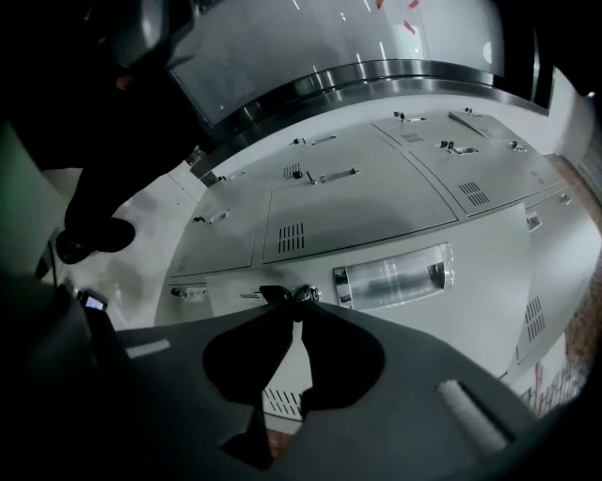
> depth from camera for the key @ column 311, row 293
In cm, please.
~12.5 cm
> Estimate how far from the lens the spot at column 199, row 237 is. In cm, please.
~47.4 cm
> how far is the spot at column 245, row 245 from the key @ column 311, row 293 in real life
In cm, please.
~27.5 cm
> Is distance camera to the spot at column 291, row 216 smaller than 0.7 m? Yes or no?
yes
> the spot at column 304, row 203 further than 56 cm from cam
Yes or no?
no
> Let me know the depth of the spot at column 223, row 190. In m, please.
~0.628 m
